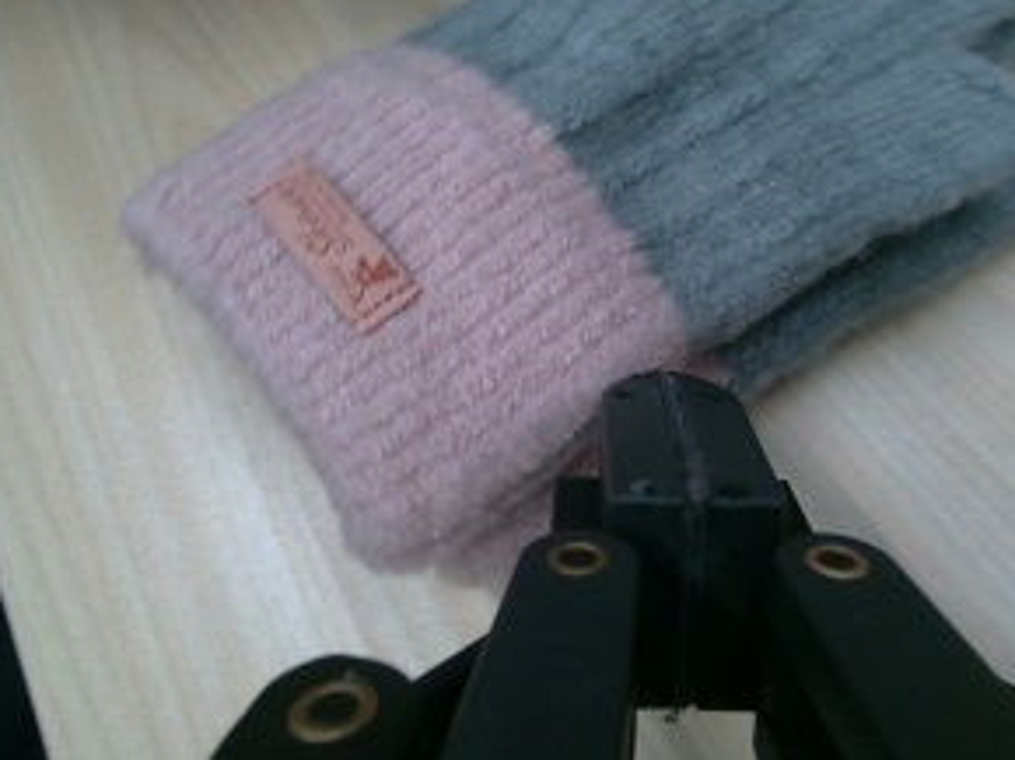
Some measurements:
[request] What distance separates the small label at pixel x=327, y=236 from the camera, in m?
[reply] Around 0.111 metres
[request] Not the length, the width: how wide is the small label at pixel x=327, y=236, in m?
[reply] Around 0.011 metres
